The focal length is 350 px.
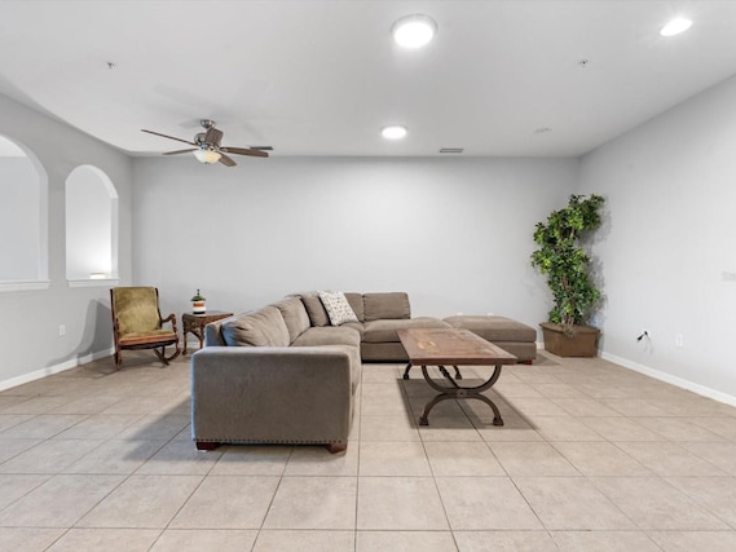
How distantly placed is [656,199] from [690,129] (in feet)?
2.30

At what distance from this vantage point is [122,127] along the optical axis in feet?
12.6

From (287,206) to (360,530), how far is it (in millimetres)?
4325

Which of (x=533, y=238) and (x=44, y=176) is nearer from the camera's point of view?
(x=44, y=176)

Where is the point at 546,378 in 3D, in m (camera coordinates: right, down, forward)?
(1.86, 1.07, 3.70)

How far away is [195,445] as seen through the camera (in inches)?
85.5

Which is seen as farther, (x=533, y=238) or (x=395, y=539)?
(x=533, y=238)

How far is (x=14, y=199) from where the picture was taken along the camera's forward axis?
15.6 feet

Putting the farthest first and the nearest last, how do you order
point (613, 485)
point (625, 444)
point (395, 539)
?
point (625, 444)
point (613, 485)
point (395, 539)

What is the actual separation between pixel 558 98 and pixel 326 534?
3.86 meters

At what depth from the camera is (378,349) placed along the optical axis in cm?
418

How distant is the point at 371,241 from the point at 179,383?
3.03 meters

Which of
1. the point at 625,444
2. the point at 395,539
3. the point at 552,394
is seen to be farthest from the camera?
the point at 552,394

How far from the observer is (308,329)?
3964mm

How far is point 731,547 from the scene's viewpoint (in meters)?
1.44

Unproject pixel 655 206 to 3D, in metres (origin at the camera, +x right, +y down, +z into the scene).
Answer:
(3.08, -0.75, 3.85)

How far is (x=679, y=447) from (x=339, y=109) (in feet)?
12.3

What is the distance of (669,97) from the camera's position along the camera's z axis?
134 inches

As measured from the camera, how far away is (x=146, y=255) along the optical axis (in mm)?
5020

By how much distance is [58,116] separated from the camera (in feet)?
11.8

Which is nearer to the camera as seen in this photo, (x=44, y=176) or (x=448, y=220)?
(x=44, y=176)

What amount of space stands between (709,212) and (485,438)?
2.99 metres

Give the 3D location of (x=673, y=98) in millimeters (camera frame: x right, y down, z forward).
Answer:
(2910, -1693, 3426)
